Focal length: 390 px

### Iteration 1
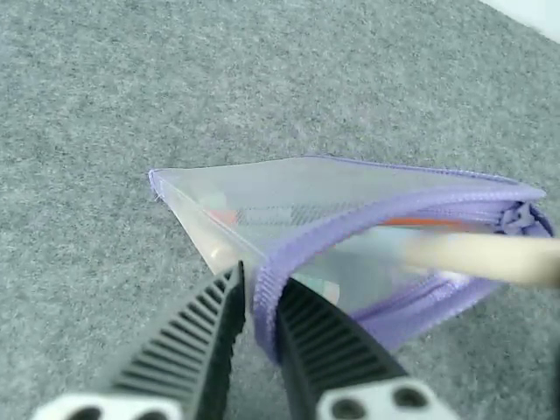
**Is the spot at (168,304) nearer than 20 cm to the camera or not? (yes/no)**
No

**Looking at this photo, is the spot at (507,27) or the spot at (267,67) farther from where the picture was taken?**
The spot at (507,27)

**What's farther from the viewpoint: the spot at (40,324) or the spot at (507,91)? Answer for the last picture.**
The spot at (507,91)


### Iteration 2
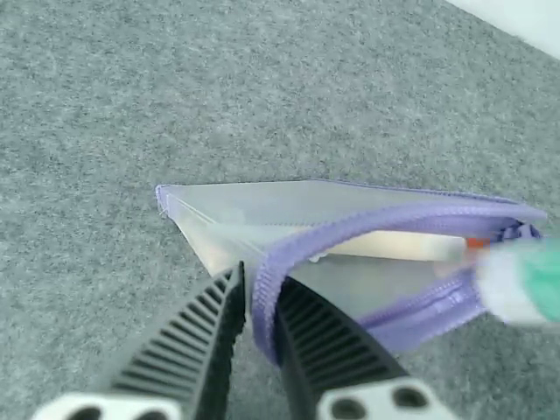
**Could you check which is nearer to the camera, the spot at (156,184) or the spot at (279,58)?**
The spot at (156,184)

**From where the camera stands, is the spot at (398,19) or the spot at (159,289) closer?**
The spot at (159,289)

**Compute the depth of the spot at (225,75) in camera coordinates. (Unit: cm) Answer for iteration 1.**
33.7 cm

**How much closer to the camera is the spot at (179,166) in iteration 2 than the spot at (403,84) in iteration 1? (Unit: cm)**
6.7 cm

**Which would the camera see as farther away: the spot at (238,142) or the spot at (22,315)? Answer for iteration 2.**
The spot at (238,142)

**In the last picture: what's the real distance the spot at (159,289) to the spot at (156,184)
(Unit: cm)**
8.1 cm

